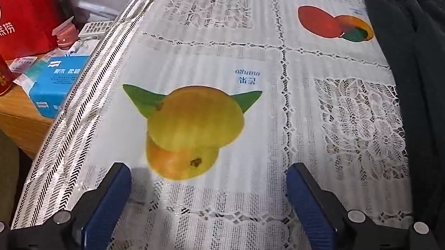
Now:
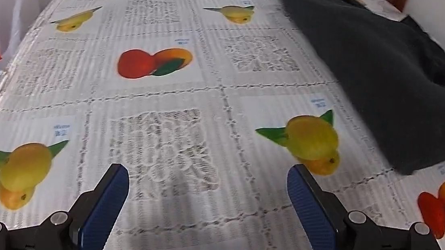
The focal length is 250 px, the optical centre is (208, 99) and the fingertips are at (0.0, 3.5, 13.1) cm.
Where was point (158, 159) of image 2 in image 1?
[375, 133]
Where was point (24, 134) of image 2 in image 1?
[185, 72]
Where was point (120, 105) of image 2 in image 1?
[322, 63]
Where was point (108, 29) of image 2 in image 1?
out of view
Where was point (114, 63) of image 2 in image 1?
[294, 14]
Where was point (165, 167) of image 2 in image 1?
[383, 144]
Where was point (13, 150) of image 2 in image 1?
[168, 92]
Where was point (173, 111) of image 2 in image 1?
[377, 83]
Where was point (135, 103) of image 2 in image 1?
[338, 64]
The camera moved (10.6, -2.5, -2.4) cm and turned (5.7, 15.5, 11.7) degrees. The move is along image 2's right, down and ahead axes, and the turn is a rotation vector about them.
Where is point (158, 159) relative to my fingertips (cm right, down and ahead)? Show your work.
Same point in image 1: (375, 133)
Lens distortion: too large to triangulate
Estimated depth ≈ 17.6 cm
Right of the camera = (x − centre x) × depth / focal length = (158 − 208) × 17.6 / 250 = -3.5 cm
Down from the camera = (y − centre y) × depth / focal length = (159 − 99) × 17.6 / 250 = 4.2 cm
Offset = (right, down, depth) − fingertips = (-3.5, 4.2, 17.6) − (0.0, 3.5, 13.1) = (-3.5, 0.7, 4.5) cm
Would the fingertips close on that exact spot? no
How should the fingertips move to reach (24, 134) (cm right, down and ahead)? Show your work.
Same point in image 1: (185, 72)
Lens distortion: too large to triangulate
Estimated depth ≈ 17.7 cm
Right of the camera ≈ -16.4 cm
Down from the camera ≈ 3.1 cm
Offset = (right, down, depth) − fingertips = (-16.4, 3.1, 17.7) − (0.0, 3.5, 13.1) = (-16.4, -0.4, 4.6) cm
Would the fingertips close on that exact spot? no
